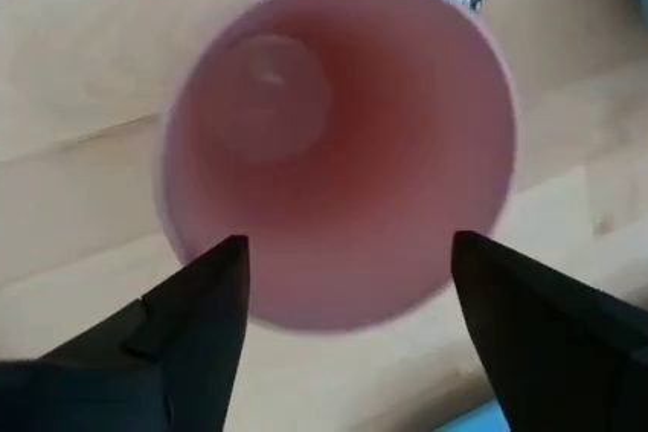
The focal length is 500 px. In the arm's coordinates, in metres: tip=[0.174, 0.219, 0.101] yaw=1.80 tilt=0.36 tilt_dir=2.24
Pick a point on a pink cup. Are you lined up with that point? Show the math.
Pink cup: at (340, 150)
Going straight down, the gripper lands at: (256, 171)
Error right in the picture ≈ 0.028 m
Error up in the picture ≈ 0.009 m
Picture right, in the arm's axes = (cos(yaw), sin(yaw)) = (cos(1.80), sin(1.80)) = (-0.227, 0.974)
Picture up, in the arm's axes = (-sin(yaw), cos(yaw)) = (-0.974, -0.227)
Move = error right * picture right + error up * picture up = 0.028 * (-0.227, 0.974) + 0.009 * (-0.974, -0.227) = (-0.015, 0.025) m
New position = tip + move = (0.174, 0.219) + (-0.015, 0.025) = (0.159, 0.244) m
Length of the move = sqrt((-0.015)^2 + 0.025^2) = 0.029 m
Lined up (within 0.02 m)? 0.029 >= 0.02, so no
